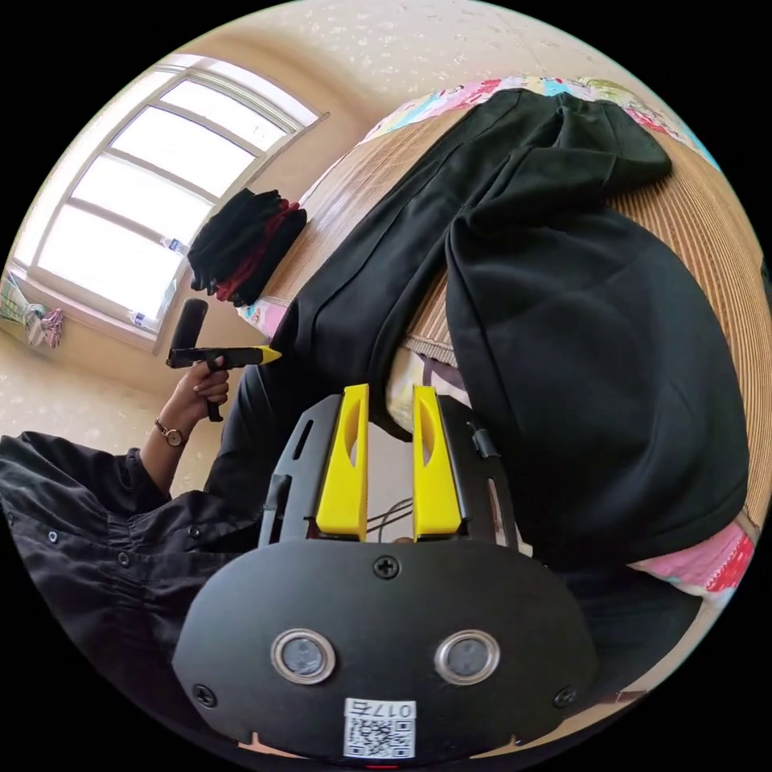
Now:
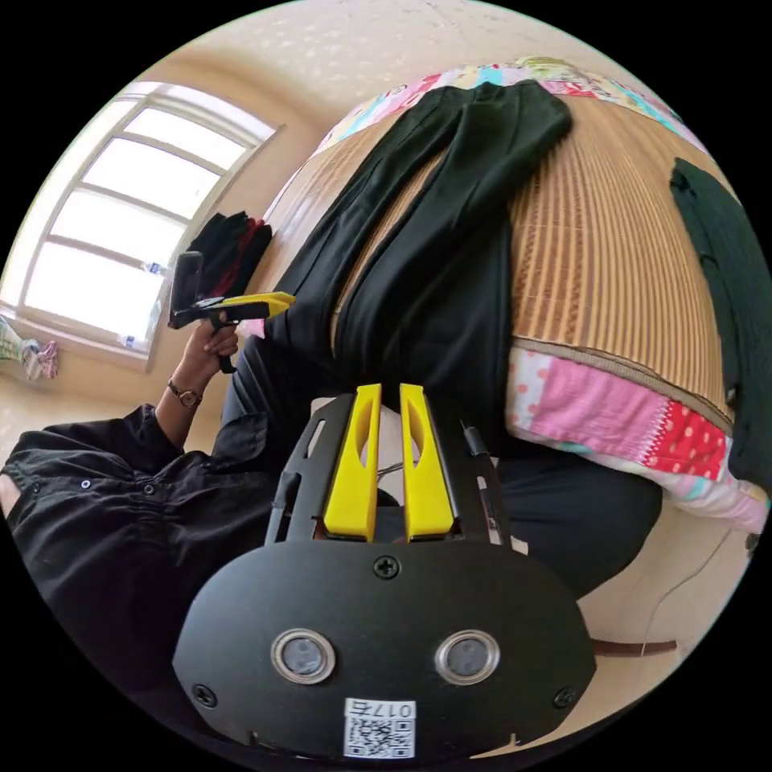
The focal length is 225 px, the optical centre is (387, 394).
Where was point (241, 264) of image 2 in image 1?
[266, 252]
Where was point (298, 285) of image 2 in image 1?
[341, 286]
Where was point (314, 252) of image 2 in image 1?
[367, 246]
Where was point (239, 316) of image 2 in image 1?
moved
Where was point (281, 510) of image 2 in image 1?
on the gripper
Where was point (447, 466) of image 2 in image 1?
on the gripper
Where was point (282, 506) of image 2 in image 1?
on the gripper
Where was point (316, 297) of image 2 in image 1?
[369, 314]
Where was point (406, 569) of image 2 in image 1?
on the gripper
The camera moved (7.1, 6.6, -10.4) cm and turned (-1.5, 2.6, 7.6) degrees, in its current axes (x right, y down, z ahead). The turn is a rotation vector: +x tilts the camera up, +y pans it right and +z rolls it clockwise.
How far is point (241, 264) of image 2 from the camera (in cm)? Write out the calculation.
In image 1: (266, 252)
Lens distortion: too large to triangulate
Depth ≈ 57.5 cm
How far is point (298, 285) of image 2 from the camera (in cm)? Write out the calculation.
In image 1: (341, 286)
Lens distortion: too large to triangulate
Depth ≈ 36.5 cm
